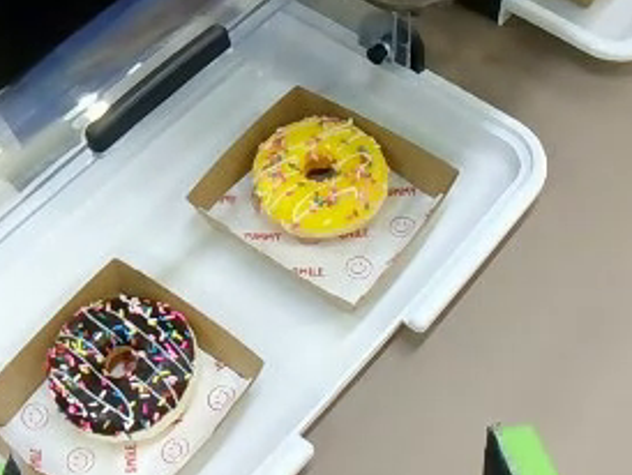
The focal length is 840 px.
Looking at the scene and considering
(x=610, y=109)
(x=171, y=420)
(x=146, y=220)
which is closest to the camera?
(x=171, y=420)

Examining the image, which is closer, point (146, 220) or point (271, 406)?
point (271, 406)

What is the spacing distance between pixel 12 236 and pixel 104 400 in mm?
171

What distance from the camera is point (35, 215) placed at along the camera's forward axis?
591 millimetres

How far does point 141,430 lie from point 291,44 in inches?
13.19

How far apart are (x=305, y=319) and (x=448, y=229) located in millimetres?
117

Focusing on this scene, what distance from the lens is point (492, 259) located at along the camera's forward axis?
57.0 centimetres

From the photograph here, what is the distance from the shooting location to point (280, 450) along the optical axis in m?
0.478

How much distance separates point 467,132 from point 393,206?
8.6 centimetres

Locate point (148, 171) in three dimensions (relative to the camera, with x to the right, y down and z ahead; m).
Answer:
(-0.123, -0.048, 0.607)

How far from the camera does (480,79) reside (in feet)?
2.152

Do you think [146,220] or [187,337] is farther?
[146,220]

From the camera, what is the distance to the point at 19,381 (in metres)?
0.502

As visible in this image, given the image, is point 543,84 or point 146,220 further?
point 543,84

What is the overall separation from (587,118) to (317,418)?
1.046ft

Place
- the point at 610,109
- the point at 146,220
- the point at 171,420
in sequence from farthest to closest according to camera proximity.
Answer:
the point at 610,109 → the point at 146,220 → the point at 171,420

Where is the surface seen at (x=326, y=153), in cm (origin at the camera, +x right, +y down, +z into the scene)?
(0.8, -5.8, 57.8)

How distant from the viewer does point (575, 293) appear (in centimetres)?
55.5

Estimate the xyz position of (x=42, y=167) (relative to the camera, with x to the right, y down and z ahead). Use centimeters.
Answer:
(-20.5, -5.2, 60.2)

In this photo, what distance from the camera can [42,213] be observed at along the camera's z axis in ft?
1.943

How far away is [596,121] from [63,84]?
0.415 metres

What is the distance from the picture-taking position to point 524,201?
1.854 feet

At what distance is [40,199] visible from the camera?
59.8 centimetres
